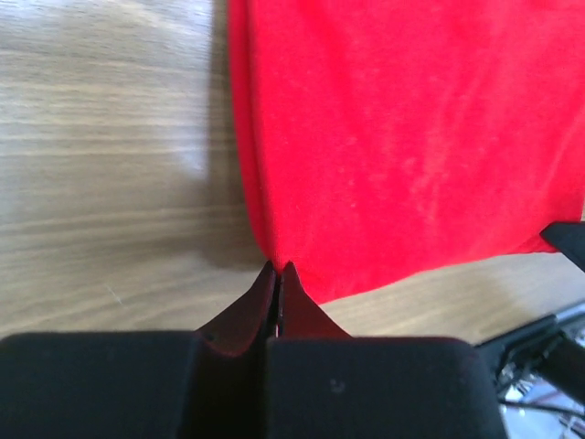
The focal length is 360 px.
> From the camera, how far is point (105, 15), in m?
0.113 meters
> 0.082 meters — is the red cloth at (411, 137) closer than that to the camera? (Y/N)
N
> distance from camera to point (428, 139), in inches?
7.0 inches
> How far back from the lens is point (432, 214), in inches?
7.6 inches
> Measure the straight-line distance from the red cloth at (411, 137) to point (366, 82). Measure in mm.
36 millimeters
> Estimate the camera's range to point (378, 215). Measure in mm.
174 millimeters
